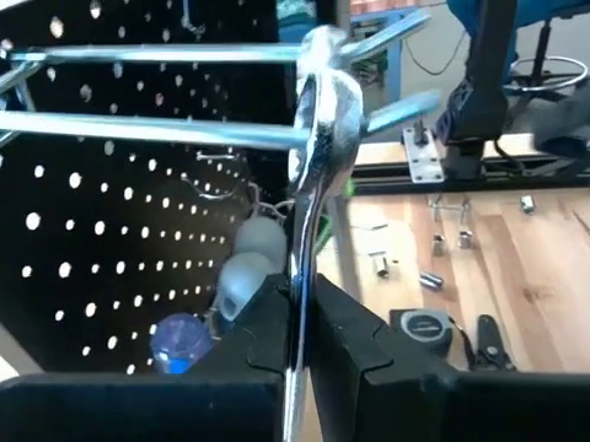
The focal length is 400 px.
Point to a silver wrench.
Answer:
(301, 246)

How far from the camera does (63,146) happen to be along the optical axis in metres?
0.146

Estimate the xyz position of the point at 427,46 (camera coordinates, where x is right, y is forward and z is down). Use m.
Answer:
(0.761, 2.373, -1.018)

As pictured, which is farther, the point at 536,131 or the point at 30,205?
the point at 536,131

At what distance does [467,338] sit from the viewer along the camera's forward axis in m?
0.467

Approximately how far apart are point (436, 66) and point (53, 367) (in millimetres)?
2616

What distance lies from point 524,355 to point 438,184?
0.311m

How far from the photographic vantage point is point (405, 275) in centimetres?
56.3

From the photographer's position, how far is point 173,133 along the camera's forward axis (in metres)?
0.075

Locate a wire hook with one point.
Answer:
(139, 125)

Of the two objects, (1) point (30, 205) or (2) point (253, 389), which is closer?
(2) point (253, 389)

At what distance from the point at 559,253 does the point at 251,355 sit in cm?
61.2

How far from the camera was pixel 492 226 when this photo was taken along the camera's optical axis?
2.014 feet

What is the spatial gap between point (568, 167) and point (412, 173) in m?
0.229

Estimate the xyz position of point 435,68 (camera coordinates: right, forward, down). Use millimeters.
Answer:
(817, 2394, -895)

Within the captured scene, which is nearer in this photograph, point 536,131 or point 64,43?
point 64,43

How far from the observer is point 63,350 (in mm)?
150

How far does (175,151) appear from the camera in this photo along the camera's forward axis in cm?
23.0

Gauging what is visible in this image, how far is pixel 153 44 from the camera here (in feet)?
0.661
